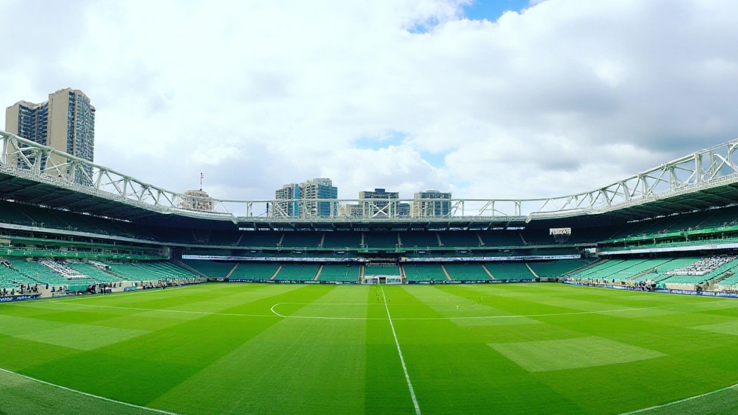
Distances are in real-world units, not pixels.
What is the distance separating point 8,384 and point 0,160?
3897 centimetres

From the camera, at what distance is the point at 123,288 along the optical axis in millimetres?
51309

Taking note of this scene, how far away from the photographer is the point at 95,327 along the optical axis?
2333 cm

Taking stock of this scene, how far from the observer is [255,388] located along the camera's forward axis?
1207 centimetres

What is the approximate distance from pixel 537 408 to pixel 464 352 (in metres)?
6.89

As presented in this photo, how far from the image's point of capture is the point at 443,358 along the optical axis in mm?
15800

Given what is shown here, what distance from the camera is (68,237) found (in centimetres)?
6015

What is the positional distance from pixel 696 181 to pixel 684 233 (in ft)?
36.5

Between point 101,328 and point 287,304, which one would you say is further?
point 287,304

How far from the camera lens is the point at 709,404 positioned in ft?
31.7

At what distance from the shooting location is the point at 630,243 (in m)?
67.6

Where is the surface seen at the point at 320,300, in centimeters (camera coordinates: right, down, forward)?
(-469, 933, 4048)

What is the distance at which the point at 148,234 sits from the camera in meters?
78.1

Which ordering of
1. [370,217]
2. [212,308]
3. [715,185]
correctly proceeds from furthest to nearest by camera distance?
1. [370,217]
2. [715,185]
3. [212,308]

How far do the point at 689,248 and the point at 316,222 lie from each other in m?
59.9

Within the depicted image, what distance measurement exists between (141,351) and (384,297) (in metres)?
28.9

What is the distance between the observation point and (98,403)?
35.7 feet

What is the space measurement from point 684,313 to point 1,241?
228 feet

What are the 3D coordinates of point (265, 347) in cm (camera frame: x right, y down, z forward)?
(-448, 620, 1787)

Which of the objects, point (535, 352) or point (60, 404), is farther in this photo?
point (535, 352)

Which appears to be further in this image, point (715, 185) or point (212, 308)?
point (715, 185)

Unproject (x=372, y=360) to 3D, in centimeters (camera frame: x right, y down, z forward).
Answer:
(16, 600, 1564)

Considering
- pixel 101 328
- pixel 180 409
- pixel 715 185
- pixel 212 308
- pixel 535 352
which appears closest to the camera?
pixel 180 409
